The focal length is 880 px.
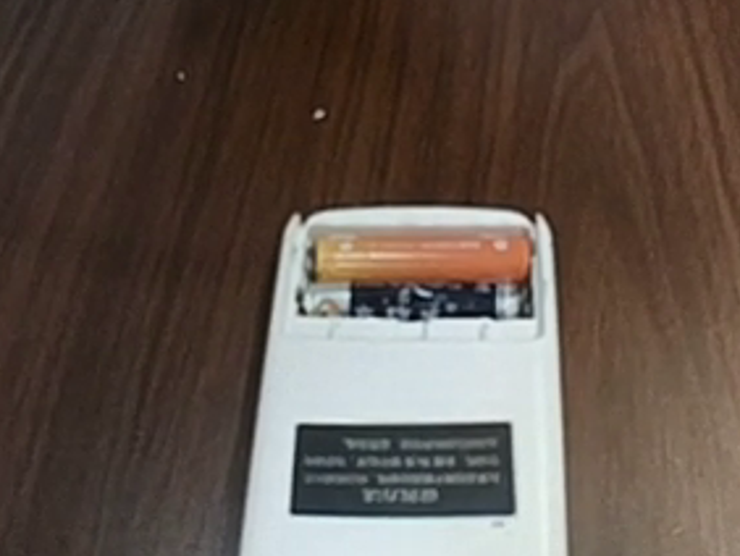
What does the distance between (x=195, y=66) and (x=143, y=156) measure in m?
0.033

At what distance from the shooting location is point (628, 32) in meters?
0.227

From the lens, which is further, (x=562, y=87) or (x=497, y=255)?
(x=562, y=87)

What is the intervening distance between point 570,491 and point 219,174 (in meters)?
0.110

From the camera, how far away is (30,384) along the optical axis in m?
0.181

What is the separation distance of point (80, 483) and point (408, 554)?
70 mm

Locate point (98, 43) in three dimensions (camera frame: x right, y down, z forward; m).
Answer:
(-0.079, -0.066, 0.242)

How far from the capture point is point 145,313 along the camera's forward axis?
18.9cm

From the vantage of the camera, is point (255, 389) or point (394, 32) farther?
point (394, 32)

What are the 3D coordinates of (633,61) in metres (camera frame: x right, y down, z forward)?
(0.069, -0.056, 0.220)

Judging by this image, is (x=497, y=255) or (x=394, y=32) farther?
(x=394, y=32)

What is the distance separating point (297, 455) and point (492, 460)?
0.033m

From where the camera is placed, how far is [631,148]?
0.671 ft

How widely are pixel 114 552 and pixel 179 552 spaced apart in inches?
0.51

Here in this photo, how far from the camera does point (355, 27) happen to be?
0.774 ft

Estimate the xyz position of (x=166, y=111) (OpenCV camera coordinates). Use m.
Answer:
(-0.053, -0.043, 0.224)

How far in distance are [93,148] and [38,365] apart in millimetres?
63

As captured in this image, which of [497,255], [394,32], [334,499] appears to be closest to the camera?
[334,499]

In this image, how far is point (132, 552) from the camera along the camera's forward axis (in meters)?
0.160

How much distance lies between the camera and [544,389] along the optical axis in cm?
15.4

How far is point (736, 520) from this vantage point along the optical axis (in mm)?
152

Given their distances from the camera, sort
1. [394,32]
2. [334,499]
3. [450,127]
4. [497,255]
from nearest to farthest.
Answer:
[334,499] < [497,255] < [450,127] < [394,32]

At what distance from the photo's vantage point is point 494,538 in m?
0.138
